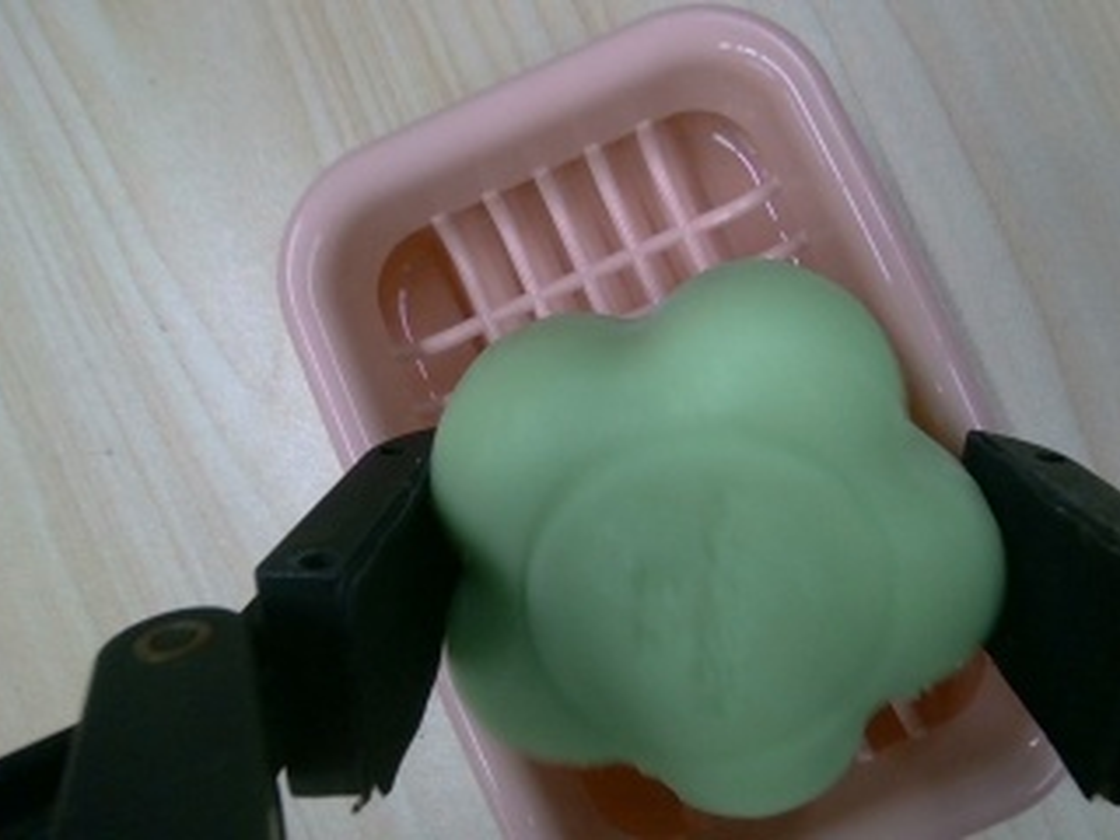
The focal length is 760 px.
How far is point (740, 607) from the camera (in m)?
0.066
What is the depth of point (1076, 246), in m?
0.133
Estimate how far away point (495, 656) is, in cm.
7.6
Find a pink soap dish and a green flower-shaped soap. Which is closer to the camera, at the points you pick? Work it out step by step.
Pink soap dish: at (348, 225), depth ~ 10.5 cm
Green flower-shaped soap: at (715, 540), depth ~ 6.6 cm
Comparison: 6.6 < 10.5
Closer to the camera: green flower-shaped soap
